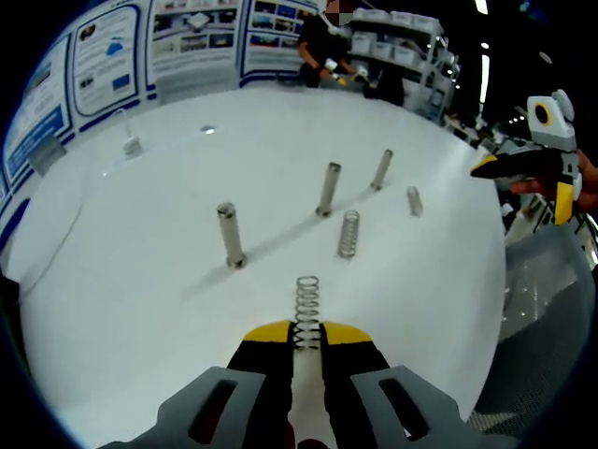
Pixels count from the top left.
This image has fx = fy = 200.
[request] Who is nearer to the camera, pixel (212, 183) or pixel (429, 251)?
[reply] Pixel (429, 251)
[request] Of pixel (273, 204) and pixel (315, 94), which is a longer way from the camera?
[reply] Pixel (315, 94)
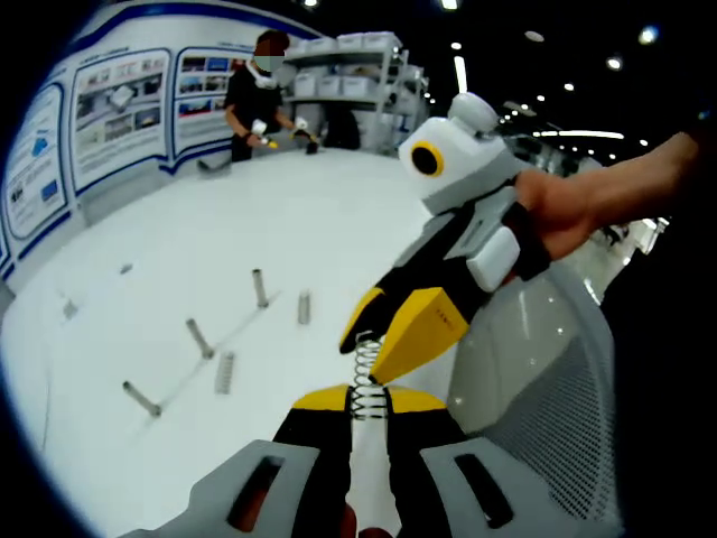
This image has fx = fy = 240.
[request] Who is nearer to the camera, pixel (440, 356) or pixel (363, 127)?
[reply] Pixel (440, 356)
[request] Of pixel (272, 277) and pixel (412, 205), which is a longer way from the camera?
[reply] Pixel (412, 205)
